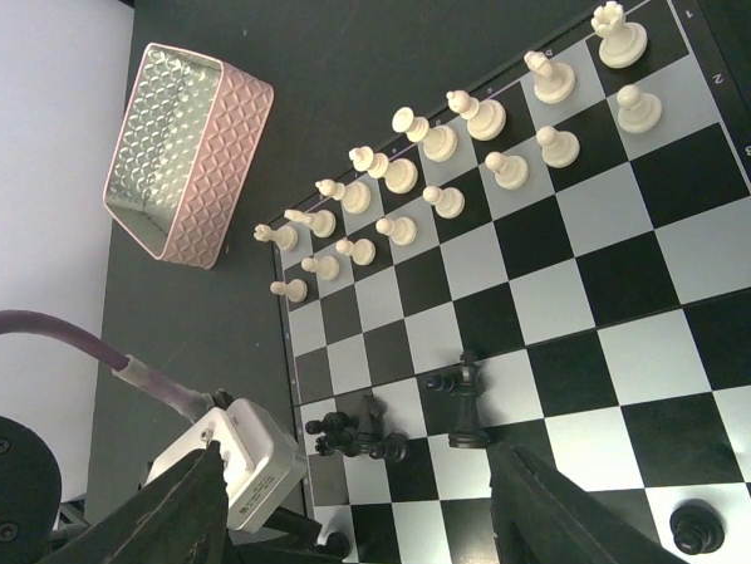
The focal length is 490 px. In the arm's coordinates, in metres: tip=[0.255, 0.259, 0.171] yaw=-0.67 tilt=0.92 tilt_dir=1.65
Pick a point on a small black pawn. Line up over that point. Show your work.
Small black pawn: at (696, 526)
Where the gripper would land: (594, 426)
Gap right in the picture ≈ 0.032 m
Gap up in the picture ≈ -0.033 m
Picture right, in the arm's axes = (cos(yaw), sin(yaw)) = (cos(-0.67), sin(-0.67)) = (0.784, -0.621)
Picture up, in the arm's axes = (-sin(yaw), cos(yaw)) = (0.621, 0.784)
Move = gap right · picture right + gap up · picture up = 0.032 · (0.784, -0.621) + (-0.033) · (0.621, 0.784) = (0.005, -0.046) m
Goal = tip + move = (0.255, 0.259) + (0.005, -0.046) = (0.260, 0.213) m
Length of the move = √(0.005² + (-0.046)²) = 0.046 m
Already lined up (within 0.02 m)? 0.046 ≥ 0.02, so no
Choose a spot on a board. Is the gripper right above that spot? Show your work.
Board: at (593, 282)
Where the gripper would land: (594, 426)
Gap right in the picture ≈ 0.005 m
Gap up in the picture ≈ 0.060 m
Picture right, in the arm's axes = (cos(yaw), sin(yaw)) = (cos(-0.67), sin(-0.67)) = (0.784, -0.621)
Picture up, in the arm's axes = (-sin(yaw), cos(yaw)) = (0.621, 0.784)
Move = gap right · picture right + gap up · picture up = 0.005 · (0.784, -0.621) + 0.060 · (0.621, 0.784) = (0.041, 0.044) m
Goal = tip + move = (0.255, 0.259) + (0.041, 0.044) = (0.296, 0.303) m
Length of the move = √(0.041² + 0.044²) = 0.060 m
Lined up (within 0.02 m)? 0.060 ≥ 0.02, so no
